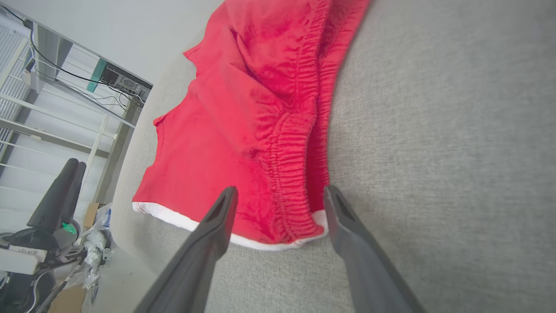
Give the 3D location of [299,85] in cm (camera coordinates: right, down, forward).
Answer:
(1.4, -4.4, 13.5)

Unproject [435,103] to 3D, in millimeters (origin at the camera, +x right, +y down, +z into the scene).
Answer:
(67, -22, 90)

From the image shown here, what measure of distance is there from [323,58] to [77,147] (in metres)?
2.304

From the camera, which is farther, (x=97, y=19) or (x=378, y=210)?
(x=97, y=19)

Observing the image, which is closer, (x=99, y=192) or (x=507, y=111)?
(x=507, y=111)

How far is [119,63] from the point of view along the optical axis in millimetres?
913

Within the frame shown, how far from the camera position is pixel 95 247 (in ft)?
4.596

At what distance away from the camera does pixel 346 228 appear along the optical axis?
75 mm

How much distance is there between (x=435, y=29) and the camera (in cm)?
9.9

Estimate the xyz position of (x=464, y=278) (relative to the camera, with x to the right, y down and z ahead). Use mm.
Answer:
(63, 41, 69)

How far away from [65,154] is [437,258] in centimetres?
238.5

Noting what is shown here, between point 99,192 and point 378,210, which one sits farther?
point 99,192

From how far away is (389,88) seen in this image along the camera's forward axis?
0.105 metres

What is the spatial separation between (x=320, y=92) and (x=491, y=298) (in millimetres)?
115

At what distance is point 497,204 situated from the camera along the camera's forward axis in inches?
2.70

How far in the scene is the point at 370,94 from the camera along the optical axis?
111 mm

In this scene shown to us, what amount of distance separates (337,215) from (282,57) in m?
0.112

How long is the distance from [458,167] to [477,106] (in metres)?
0.025

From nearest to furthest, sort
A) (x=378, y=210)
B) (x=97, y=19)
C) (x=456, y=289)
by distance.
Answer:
(x=456, y=289) < (x=378, y=210) < (x=97, y=19)

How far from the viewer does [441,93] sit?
90 mm

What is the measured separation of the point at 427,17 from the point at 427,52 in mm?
21

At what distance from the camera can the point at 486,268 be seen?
0.217 ft

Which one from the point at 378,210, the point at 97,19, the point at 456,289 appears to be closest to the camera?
the point at 456,289
